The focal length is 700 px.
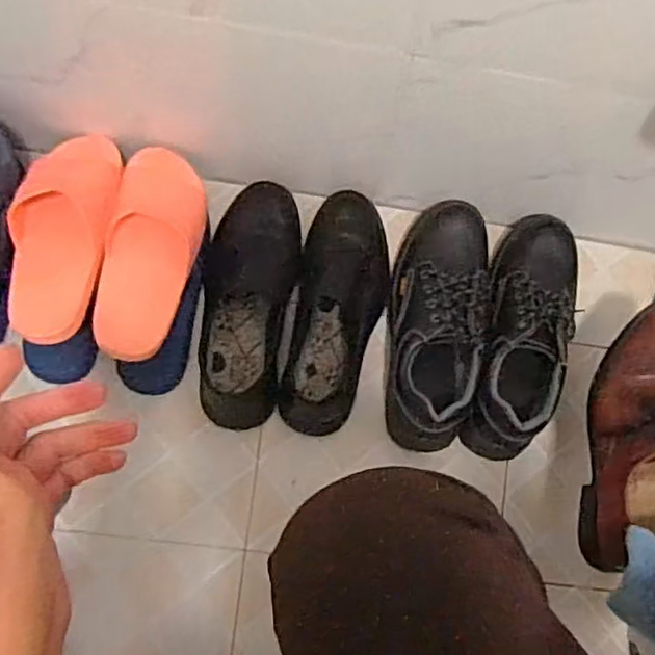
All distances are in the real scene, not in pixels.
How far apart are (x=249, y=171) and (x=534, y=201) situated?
348mm

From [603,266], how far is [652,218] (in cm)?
7.9

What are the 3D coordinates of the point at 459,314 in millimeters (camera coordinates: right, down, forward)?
(145, -11, 773)

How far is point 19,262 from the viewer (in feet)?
2.51

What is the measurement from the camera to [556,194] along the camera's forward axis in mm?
870

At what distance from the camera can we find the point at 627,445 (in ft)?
2.15

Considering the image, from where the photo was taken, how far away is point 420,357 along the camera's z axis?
0.77 m

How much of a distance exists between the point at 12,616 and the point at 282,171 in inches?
26.51

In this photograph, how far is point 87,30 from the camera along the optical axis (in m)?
0.84

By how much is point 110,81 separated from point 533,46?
1.531 feet

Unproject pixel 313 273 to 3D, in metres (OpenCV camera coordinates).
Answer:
(-0.014, -0.057, 0.841)

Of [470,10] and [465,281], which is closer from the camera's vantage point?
[470,10]

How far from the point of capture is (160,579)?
0.78 meters

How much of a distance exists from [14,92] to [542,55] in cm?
56.1

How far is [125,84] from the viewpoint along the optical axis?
0.86 meters

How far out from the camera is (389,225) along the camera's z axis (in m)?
0.90

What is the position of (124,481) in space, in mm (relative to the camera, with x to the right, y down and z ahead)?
(-231, 179, 801)

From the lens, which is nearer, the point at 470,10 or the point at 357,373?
the point at 470,10

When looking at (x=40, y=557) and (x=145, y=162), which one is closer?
(x=40, y=557)

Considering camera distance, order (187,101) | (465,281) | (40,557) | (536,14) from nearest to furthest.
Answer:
(40,557) → (536,14) → (465,281) → (187,101)

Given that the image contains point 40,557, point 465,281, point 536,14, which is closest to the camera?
point 40,557

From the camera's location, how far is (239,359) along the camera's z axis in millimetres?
806

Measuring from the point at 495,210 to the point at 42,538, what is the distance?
0.69 m
